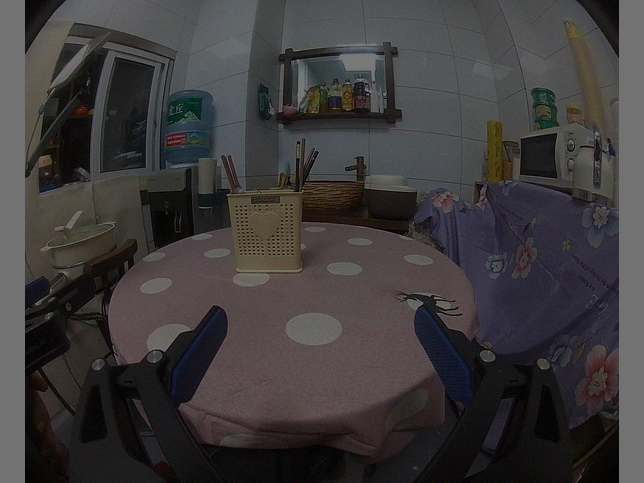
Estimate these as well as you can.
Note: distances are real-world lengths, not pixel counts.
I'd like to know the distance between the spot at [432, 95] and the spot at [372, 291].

About 54.0 inches.

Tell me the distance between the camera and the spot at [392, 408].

About 6.9 inches.

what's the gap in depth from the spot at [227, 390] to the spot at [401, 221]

About 30.2 inches.

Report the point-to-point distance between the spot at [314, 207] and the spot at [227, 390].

About 37.3 inches.

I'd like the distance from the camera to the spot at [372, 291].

About 15.0 inches.

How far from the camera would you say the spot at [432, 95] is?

About 44.2 inches.

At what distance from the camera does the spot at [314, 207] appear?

About 42.3 inches.

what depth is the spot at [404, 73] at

About 44.1 inches.

